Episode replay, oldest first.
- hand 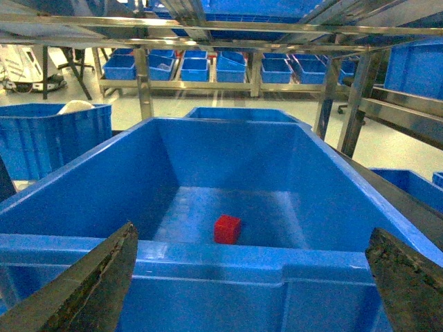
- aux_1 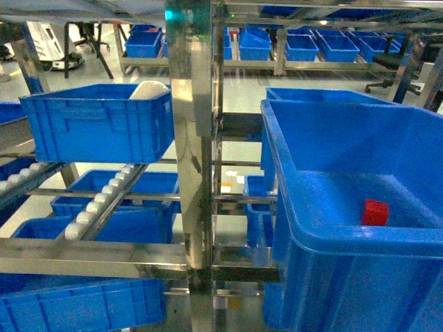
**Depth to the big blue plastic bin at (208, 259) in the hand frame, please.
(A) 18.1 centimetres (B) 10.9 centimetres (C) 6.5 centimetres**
(A) 18.1 centimetres

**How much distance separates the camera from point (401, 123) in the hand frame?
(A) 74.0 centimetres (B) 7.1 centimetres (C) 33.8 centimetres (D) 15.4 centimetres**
(A) 74.0 centimetres

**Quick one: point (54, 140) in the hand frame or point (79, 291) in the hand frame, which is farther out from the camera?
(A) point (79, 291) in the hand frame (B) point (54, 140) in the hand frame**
(B) point (54, 140) in the hand frame

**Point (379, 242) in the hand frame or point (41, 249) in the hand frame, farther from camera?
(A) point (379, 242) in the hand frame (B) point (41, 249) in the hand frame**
(B) point (41, 249) in the hand frame

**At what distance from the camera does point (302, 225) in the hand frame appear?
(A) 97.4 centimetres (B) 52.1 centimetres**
(B) 52.1 centimetres

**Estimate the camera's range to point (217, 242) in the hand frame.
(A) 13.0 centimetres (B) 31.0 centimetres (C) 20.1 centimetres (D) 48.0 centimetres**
(D) 48.0 centimetres

